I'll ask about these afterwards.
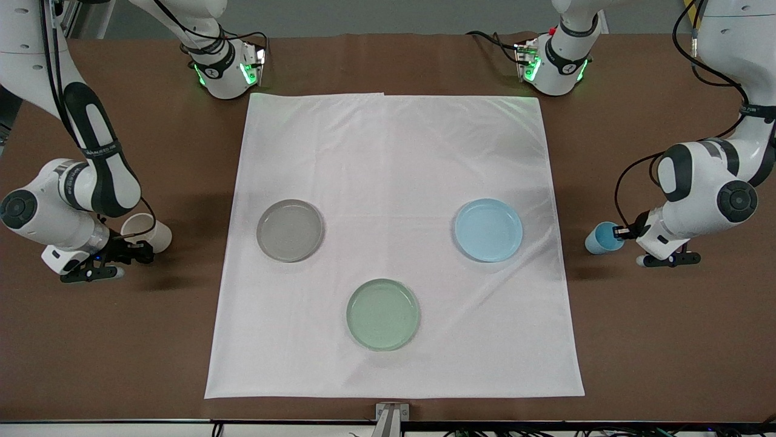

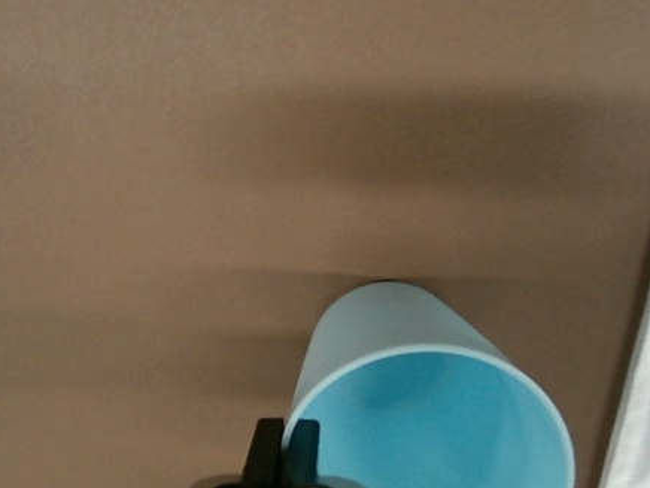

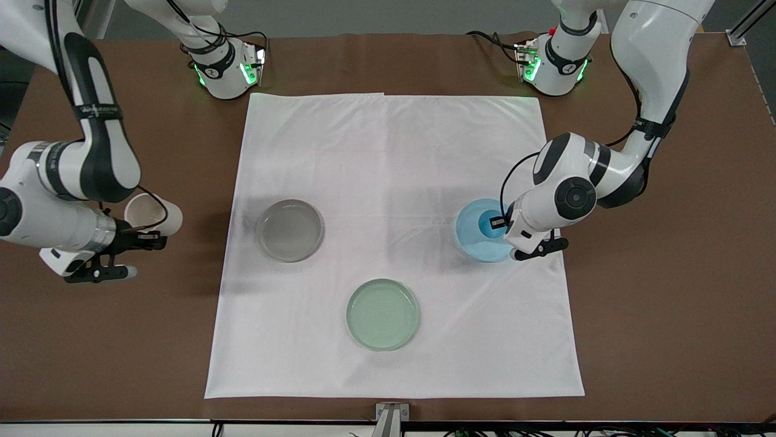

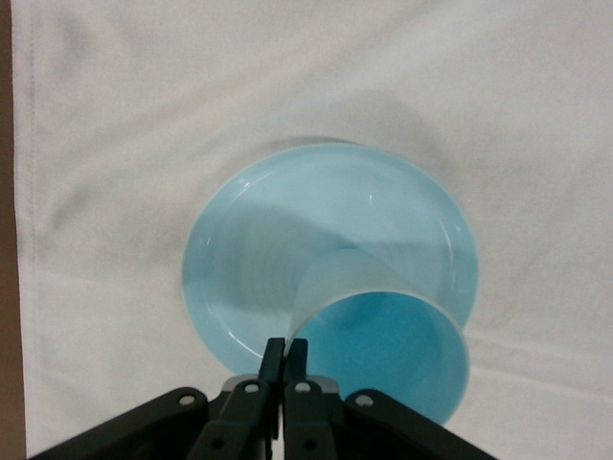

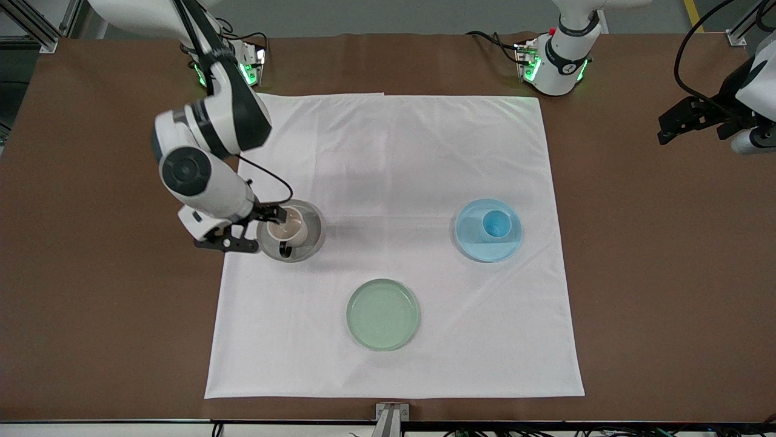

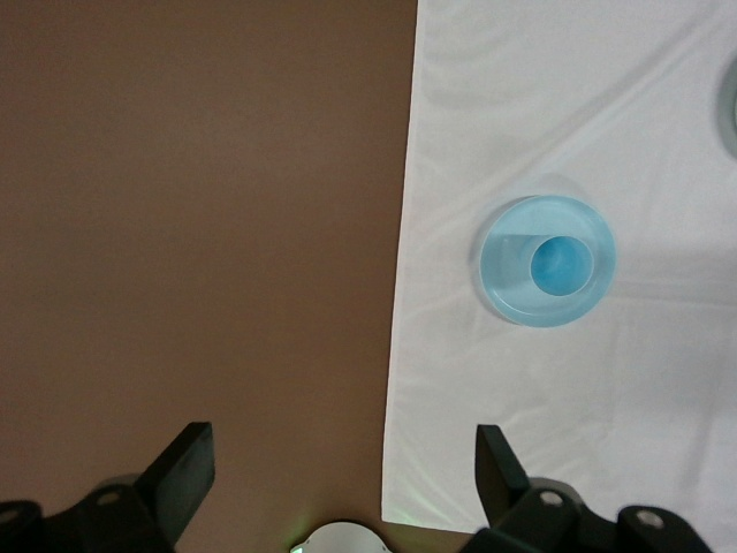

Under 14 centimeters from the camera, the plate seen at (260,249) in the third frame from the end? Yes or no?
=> no
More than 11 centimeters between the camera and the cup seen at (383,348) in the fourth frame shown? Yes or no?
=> yes
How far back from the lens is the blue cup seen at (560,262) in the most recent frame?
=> About 60.9 centimeters.
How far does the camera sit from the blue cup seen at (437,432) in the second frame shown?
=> The blue cup seen at (437,432) in the second frame shown sits about 20.8 centimeters away.
